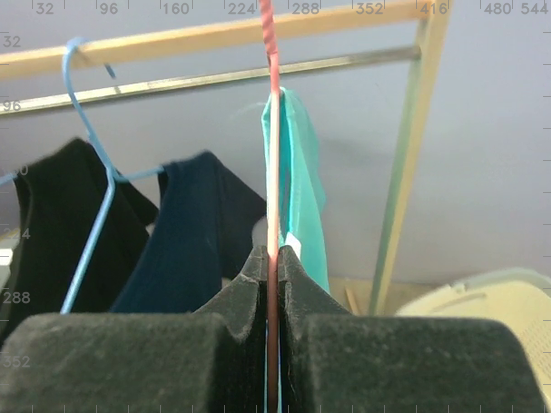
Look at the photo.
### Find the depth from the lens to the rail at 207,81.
approx. 27.3 cm

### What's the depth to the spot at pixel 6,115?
approx. 26.7 cm

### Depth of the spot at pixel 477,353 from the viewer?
approx. 3.2 cm

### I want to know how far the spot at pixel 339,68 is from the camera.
approx. 27.2 cm

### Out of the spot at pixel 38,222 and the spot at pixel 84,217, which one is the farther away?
the spot at pixel 84,217

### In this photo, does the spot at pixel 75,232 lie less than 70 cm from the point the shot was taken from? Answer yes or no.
yes

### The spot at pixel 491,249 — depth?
approx. 65.3 cm

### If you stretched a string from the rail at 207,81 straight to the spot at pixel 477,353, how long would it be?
approx. 27.4 cm

